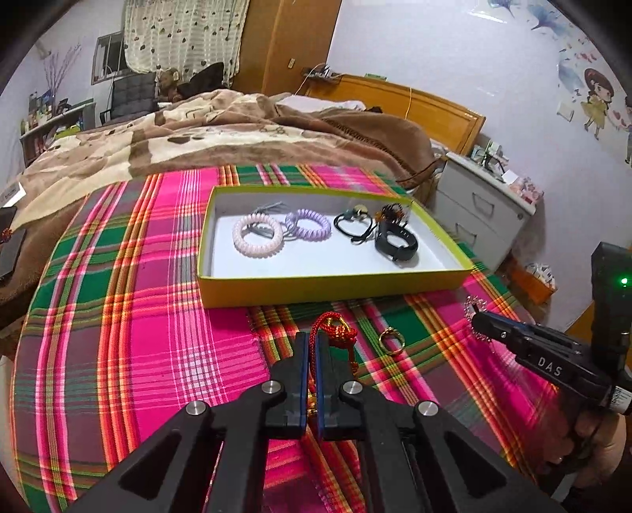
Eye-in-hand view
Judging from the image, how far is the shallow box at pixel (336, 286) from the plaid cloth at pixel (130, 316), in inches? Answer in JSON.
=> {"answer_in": 6.7}
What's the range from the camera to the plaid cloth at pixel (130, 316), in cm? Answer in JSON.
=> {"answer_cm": 15.1}
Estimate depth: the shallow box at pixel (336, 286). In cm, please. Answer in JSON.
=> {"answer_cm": 19.1}
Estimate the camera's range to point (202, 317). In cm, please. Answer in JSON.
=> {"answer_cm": 16.9}
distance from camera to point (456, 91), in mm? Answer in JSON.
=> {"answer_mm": 894}
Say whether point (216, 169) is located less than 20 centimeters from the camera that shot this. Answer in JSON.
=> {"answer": false}
